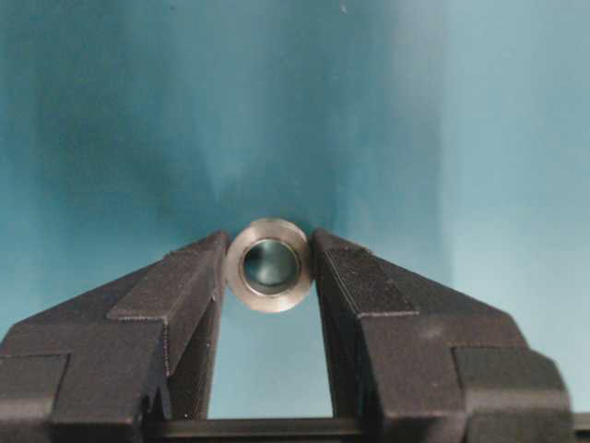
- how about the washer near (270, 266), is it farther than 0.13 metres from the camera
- yes
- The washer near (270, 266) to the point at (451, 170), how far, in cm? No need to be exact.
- 6 centimetres
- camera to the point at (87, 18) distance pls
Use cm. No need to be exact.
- 16 centimetres
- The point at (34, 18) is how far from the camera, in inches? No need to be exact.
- 6 inches
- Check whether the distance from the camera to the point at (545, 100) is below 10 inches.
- yes
